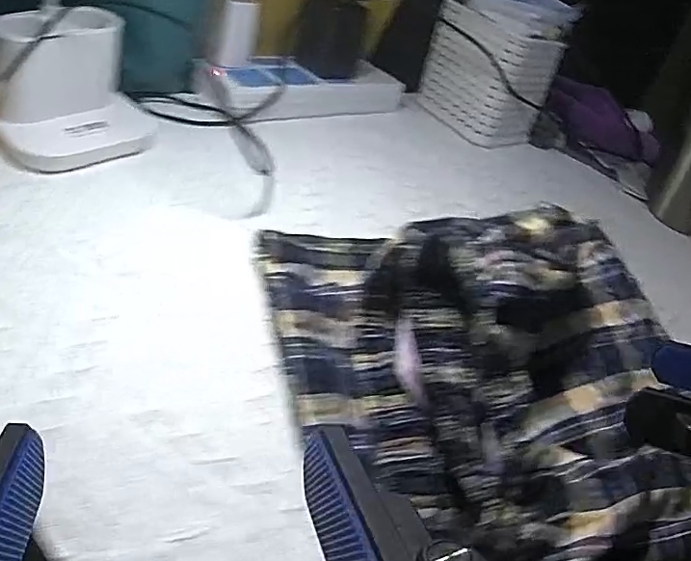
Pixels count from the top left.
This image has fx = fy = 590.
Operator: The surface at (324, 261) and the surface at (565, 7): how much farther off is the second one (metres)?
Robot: 0.154
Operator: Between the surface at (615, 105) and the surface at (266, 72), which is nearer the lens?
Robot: surface at (266, 72)
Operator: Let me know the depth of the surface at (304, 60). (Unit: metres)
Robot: 0.489
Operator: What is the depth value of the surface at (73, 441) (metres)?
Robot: 0.200
